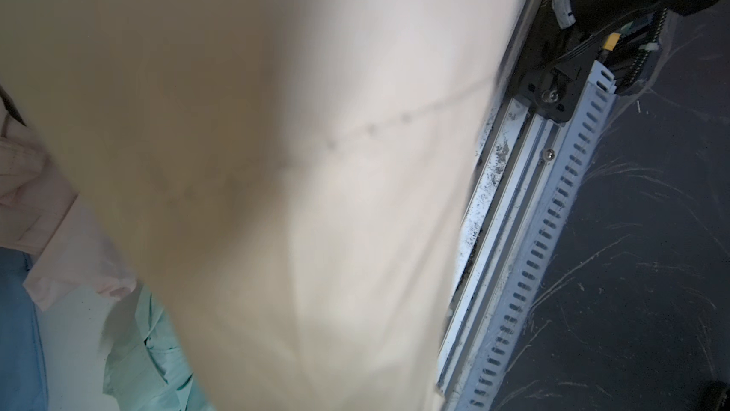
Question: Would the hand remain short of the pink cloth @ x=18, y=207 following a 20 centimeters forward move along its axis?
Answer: Nope

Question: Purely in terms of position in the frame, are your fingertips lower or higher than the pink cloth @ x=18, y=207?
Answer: Lower

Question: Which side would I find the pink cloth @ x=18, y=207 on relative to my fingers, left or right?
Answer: Left

